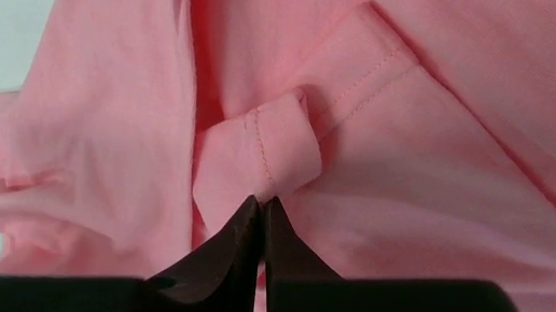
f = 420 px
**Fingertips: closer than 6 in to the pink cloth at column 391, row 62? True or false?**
True

